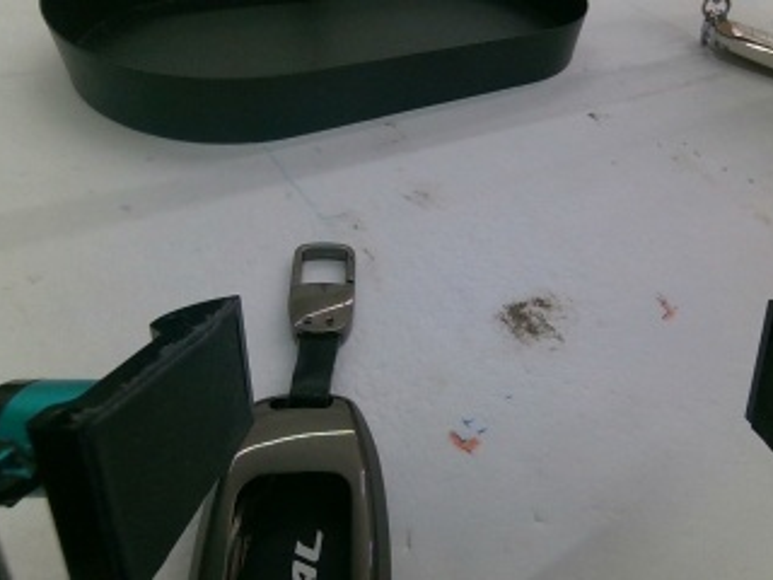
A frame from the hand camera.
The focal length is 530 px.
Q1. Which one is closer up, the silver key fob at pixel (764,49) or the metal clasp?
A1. The nearer one is the metal clasp.

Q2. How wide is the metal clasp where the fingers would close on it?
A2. Maybe 0.8 inches.

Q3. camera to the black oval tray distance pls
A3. Around 9.0 inches.

